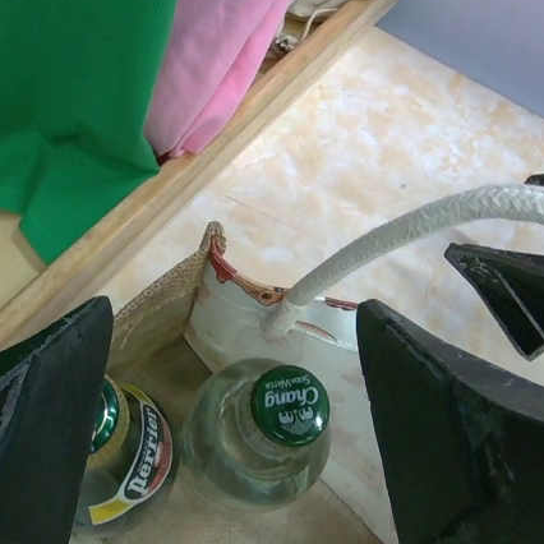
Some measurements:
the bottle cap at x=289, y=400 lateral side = Right.
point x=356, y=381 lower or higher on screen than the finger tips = Lower.
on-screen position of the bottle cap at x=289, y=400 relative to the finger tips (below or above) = Below.
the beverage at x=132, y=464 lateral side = Left.
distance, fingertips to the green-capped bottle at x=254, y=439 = 5 cm.
